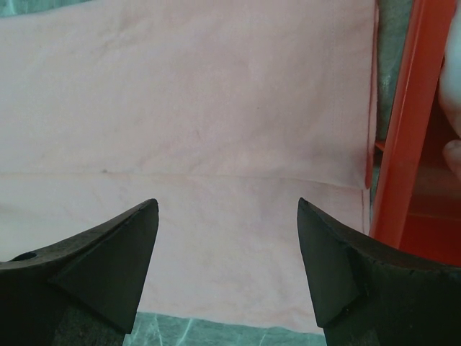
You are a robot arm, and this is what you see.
Along where the gripper points, the separation between its tips and the cloth @ (226, 109) is 0.105m.
